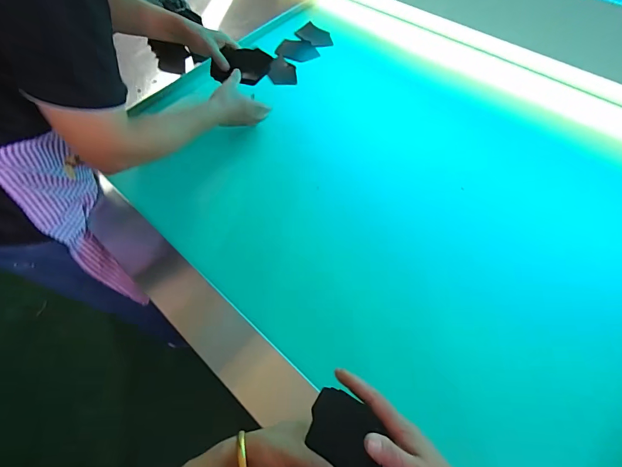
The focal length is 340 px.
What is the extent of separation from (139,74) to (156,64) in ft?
0.202

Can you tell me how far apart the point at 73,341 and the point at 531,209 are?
5.905ft

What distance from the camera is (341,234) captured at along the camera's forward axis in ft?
3.118

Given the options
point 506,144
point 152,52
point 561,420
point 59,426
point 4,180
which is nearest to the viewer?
point 4,180

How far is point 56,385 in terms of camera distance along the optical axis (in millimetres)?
1451

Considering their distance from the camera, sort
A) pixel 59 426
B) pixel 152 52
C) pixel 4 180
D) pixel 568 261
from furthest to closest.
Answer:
pixel 59 426 > pixel 152 52 > pixel 568 261 > pixel 4 180

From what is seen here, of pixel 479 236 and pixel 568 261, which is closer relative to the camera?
pixel 568 261

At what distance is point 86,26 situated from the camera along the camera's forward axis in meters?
0.457

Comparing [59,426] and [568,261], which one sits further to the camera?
[59,426]

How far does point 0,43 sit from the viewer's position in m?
0.423

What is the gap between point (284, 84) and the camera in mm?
974

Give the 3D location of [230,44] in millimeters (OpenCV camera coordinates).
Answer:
(-204, -479, 866)

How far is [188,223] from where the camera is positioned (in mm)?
821

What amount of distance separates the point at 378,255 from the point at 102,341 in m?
1.341

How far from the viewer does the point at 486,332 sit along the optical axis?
2.587 feet

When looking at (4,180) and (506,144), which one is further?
(506,144)

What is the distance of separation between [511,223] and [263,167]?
62.8 centimetres

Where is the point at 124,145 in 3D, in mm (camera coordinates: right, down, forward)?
(-320, -150, 587)

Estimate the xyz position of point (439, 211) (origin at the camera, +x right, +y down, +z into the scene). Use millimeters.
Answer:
(332, -57, 886)

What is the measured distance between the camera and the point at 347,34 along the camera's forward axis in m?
1.095

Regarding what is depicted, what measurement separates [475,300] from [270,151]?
24.79 inches

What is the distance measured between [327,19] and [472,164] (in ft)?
2.283

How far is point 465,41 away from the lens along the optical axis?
108.5cm
